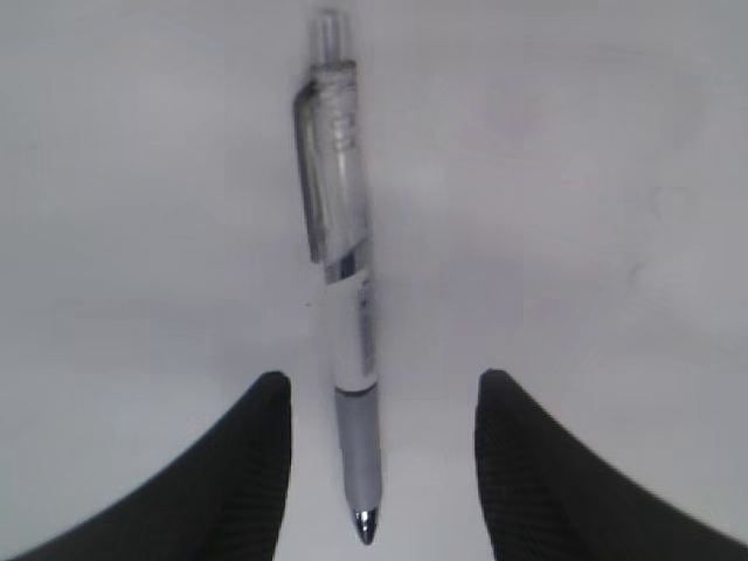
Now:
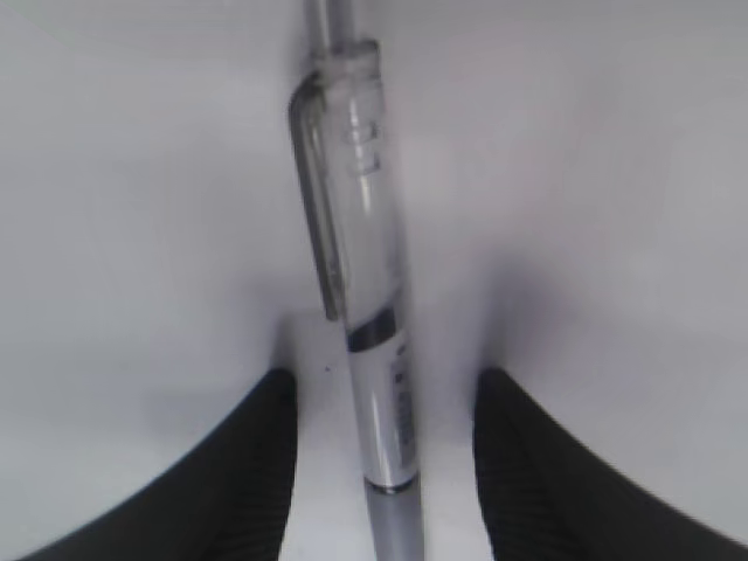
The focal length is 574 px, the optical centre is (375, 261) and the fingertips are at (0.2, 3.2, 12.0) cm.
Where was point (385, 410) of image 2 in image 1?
[351, 328]
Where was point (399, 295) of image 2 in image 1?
[365, 241]
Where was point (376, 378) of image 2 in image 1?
[346, 302]
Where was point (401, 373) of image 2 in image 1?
[365, 300]
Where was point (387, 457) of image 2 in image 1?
[351, 367]
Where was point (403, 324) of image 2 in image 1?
[369, 264]
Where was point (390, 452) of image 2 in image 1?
[354, 363]
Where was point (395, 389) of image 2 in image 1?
[360, 313]
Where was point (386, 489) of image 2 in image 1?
[350, 393]
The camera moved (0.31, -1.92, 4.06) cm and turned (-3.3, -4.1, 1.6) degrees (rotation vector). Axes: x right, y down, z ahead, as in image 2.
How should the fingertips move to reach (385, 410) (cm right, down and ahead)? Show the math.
In image 1: (351, 328)
Lens distortion: small
Without the rotation = (351, 328) rotated by (3.3, 4.1, -1.6) degrees = (394, 295)
Parallax in y = 295 − 410 = -115 px
Pixels from centre = 295 − 261 = 34 px
Depth = (focal length × move down − pixels from centre × move ahead) / parallax = (574 × (-1.92) − 34 × 4.06) / (-115) = (-1102.08 − 138.04) / (-115) = -1240.12 / (-115) = 10.8 cm
Right of the camera = (x − centre x) × depth / focal length = (385 − 375) × 10.8 / 574 = 0.2 cm
Down from the camera = (y − centre y) × depth / focal length = (410 − 261) × 10.8 / 574 = 2.8 cm
From the fingertips = (right, down, depth) − fingertips = (0.2, 2.8, 10.8) − (0.2, 3.2, 12.0) = (0.0, -0.4, -1.2) cm
Would closing now pinch that exact spot? yes
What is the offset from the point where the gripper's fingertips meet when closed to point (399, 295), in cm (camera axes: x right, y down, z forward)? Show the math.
In image 1: (365, 241)
Lens distortion: small
Without the rotation = (365, 241) rotated by (3.3, 4.1, -1.6) degrees = (405, 207)
Parallax in y = 207 − 295 = -88 px
Pixels from centre = 207 − 261 = -54 px
Depth = (focal length × move down − pixels from centre × move ahead) / parallax = (574 × (-1.92) − (-54) × 4.06) / (-88) = (-1102.08 − (-219.24)) / (-88) = -882.84 / (-88) = 10.0 cm
Right of the camera = (x − centre x) × depth / focal length = (399 − 375) × 10.0 / 574 = 0.4 cm
Down from the camera = (y − centre y) × depth / focal length = (295 − 261) × 10.0 / 574 = 0.6 cm
From the fingertips = (right, down, depth) − fingertips = (0.4, 0.6, 10.0) − (0.2, 3.2, 12.0) = (0.2, -2.6, -2.0) cm
Would closing now pinch that exact spot? no
